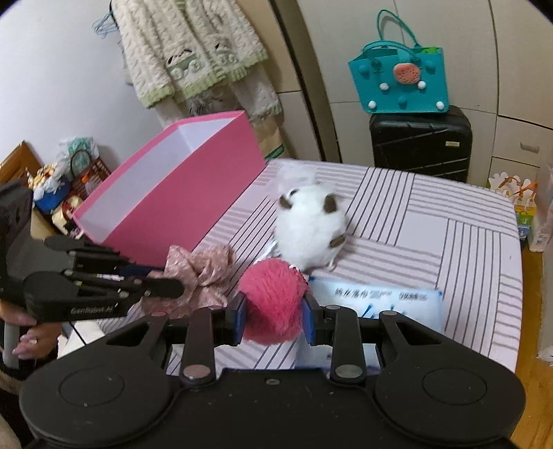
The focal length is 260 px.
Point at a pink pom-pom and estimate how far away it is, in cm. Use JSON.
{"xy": [273, 287], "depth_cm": 13.3}
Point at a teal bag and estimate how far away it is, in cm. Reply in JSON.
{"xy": [394, 77], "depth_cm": 58.9}
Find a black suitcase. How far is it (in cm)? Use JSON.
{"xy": [427, 144], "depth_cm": 65.1}
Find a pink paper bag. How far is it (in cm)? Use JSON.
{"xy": [171, 190], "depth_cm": 29.9}
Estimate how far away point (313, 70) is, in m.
1.045
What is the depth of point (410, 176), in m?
0.314
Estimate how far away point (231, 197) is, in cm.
38.8
